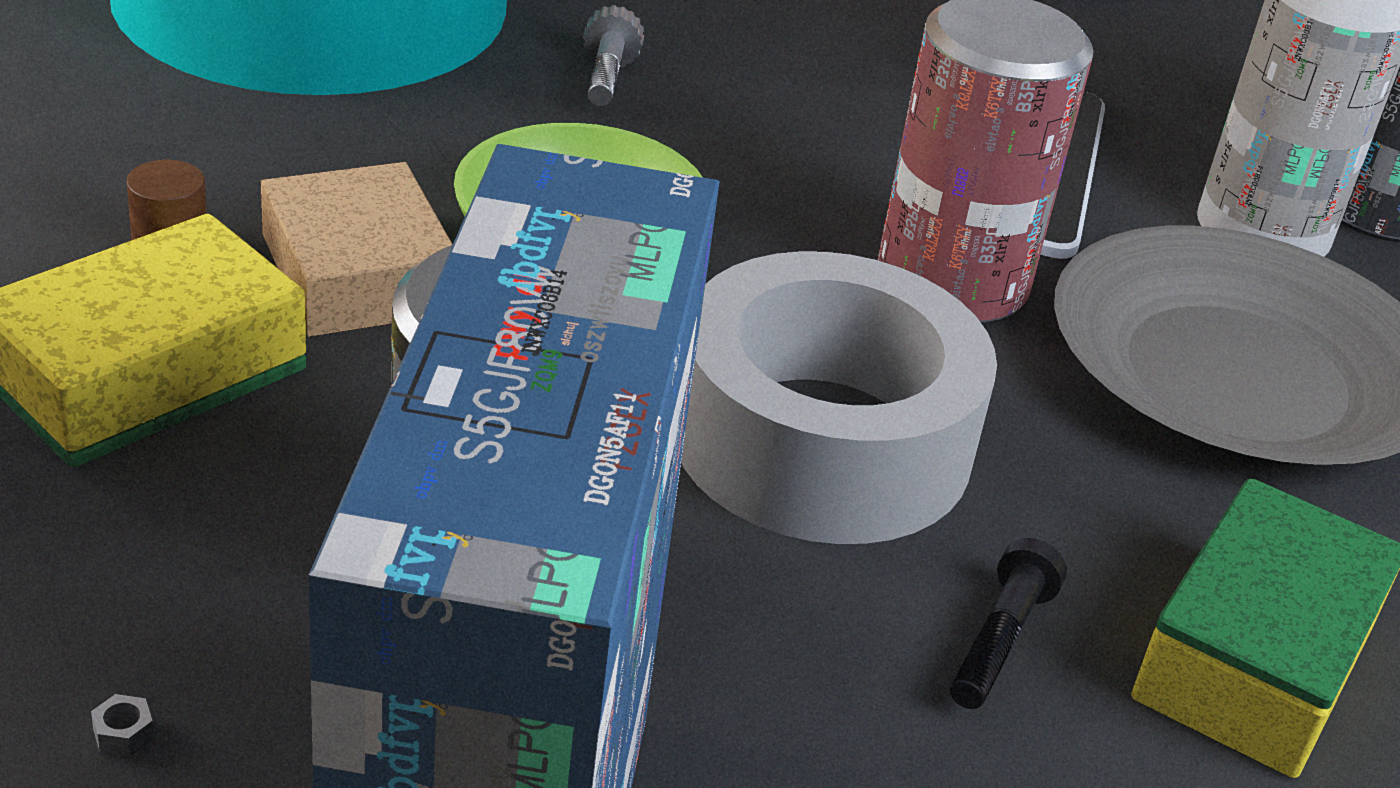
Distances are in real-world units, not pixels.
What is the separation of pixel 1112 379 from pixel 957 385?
9.6 centimetres

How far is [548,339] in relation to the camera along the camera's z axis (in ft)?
1.373

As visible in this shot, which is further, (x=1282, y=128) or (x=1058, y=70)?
(x=1282, y=128)

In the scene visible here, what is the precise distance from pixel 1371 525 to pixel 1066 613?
0.141 m

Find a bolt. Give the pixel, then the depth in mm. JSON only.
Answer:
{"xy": [1023, 588], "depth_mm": 645}

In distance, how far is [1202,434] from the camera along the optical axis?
0.722 m

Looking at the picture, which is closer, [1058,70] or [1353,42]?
[1058,70]

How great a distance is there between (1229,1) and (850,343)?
1.498 feet

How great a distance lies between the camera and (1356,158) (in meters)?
0.832

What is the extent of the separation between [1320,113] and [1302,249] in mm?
59

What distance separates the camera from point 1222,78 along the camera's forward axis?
99.7 centimetres

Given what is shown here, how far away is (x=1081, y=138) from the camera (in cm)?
91.3

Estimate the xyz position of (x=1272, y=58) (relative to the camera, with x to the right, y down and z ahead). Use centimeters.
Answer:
(24.4, -14.3, 81.3)

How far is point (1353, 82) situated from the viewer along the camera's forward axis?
0.801 metres

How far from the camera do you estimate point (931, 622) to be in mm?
652

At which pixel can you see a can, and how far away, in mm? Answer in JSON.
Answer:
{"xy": [985, 148], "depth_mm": 738}

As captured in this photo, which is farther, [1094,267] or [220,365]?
[1094,267]

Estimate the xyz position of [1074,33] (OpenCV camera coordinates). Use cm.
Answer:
(14.6, -14.1, 74.4)

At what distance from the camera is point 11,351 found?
0.662 metres
